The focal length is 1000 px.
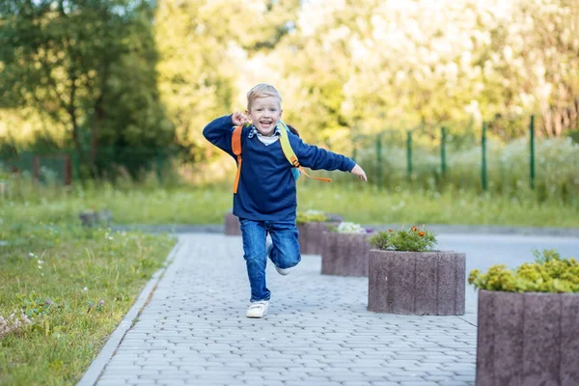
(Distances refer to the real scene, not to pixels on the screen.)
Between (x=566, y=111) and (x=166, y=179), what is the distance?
14.4 metres

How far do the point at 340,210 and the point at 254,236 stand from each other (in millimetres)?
16588

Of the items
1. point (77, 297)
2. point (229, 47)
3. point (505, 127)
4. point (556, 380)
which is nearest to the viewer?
point (556, 380)

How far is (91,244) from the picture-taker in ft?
47.7

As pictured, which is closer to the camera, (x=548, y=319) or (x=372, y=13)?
(x=548, y=319)

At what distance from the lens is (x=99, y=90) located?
4069cm

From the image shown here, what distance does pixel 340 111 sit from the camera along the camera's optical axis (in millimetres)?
45969

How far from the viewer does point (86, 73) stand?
39625 mm

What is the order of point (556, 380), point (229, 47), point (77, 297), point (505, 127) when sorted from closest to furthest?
point (556, 380) → point (77, 297) → point (505, 127) → point (229, 47)

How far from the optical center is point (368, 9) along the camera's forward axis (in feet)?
152

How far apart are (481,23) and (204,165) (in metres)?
12.5

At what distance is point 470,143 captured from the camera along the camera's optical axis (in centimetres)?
3091

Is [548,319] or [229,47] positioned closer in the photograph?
[548,319]

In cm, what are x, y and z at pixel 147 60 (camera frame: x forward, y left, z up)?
(4119, 586, 546)

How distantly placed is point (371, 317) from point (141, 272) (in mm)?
3821

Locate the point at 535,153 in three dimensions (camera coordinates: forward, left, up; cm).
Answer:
(2731, -670, 107)

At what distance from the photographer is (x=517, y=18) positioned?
36812mm

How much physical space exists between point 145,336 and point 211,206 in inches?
714

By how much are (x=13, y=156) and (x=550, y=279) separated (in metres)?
36.1

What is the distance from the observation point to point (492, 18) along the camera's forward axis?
125 feet

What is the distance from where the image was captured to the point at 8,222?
20297 mm

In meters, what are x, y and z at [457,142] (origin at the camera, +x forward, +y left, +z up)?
(31.25, -5.26, 1.58)
